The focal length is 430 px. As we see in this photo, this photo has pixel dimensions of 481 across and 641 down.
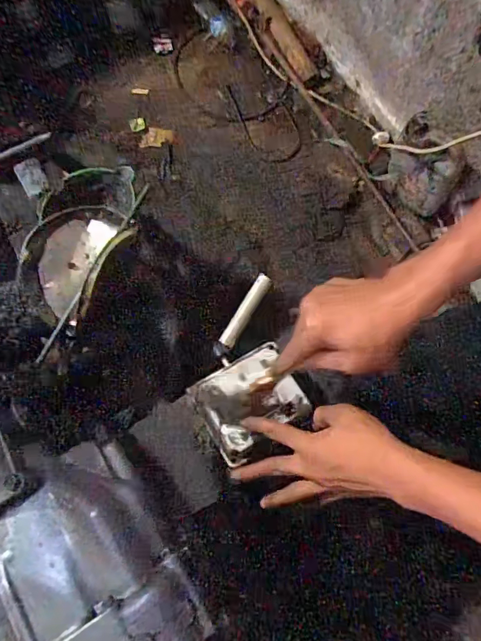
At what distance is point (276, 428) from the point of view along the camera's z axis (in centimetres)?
45.0

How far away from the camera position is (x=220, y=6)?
4.705 feet

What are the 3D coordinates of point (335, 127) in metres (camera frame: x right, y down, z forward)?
(0.302, -0.614, 1.363)

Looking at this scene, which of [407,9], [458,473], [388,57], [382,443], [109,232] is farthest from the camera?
[388,57]

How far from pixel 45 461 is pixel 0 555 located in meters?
0.088

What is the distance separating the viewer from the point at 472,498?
32.6 centimetres

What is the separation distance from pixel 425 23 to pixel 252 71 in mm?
600

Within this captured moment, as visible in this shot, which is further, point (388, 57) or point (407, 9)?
point (388, 57)

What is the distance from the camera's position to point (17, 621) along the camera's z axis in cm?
34.3

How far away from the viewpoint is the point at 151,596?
1.211 ft

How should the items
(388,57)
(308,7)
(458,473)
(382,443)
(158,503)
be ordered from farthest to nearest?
(308,7) → (388,57) → (158,503) → (382,443) → (458,473)

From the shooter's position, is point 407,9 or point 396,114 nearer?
point 407,9

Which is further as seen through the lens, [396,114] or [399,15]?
[396,114]

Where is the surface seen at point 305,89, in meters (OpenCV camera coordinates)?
(0.212, -0.752, 1.396)

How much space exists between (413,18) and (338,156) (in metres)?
0.392

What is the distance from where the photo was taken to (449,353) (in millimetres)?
475

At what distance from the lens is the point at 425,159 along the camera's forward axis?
3.575ft

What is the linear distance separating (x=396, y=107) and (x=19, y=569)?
1382 mm

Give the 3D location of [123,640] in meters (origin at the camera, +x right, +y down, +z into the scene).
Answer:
(-0.093, 0.254, 0.339)

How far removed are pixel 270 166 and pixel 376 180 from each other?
0.339 metres

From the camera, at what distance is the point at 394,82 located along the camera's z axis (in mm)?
1203

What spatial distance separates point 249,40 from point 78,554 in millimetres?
1539

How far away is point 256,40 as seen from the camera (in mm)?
1405
